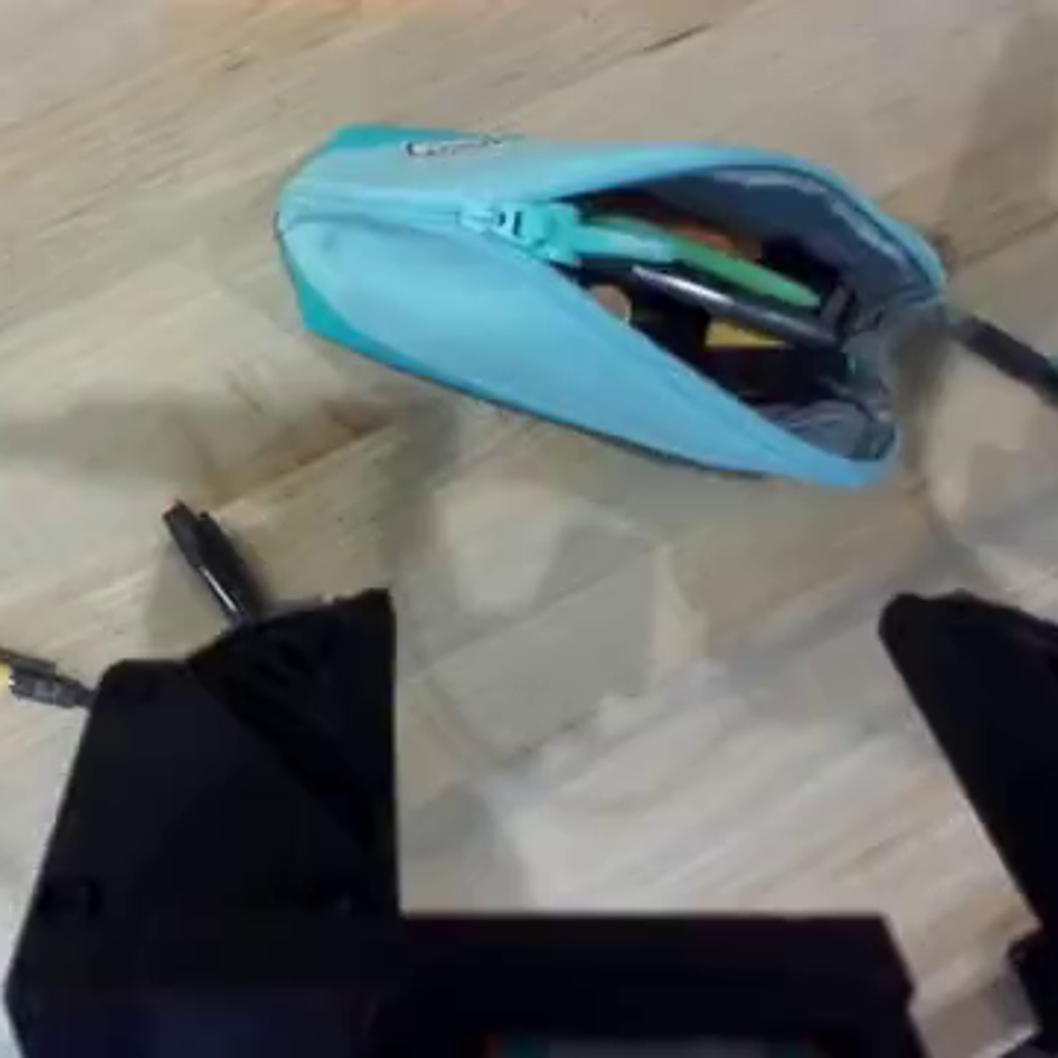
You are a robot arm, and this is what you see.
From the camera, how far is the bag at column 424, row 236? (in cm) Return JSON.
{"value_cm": 33.4}

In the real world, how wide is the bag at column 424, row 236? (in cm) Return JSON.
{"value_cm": 9.5}

